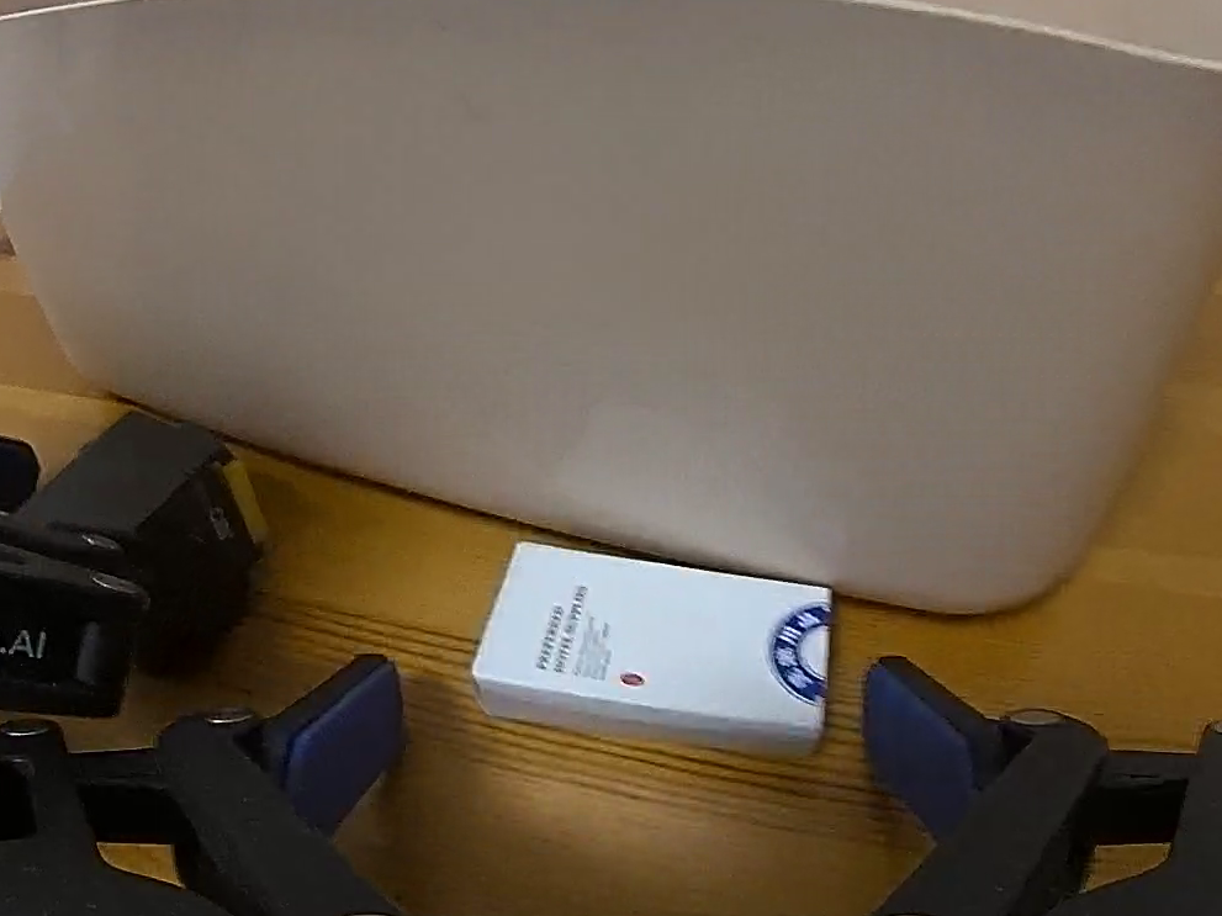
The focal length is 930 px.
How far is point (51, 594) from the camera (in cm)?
10.4
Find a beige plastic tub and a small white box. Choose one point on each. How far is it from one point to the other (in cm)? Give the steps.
Beige plastic tub: at (789, 217), depth ≈ 11.6 cm
Small white box: at (591, 640), depth ≈ 15.7 cm
Difference in the image plane ≈ 6.9 cm
Depth difference = 15.7 - 11.6 = 4.1 cm
Total distance = √(difference in the image plane² + depth difference²) = √(6.9² + 4.1²) = 8.0 cm
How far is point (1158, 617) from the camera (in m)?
0.17
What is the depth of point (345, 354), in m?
0.17
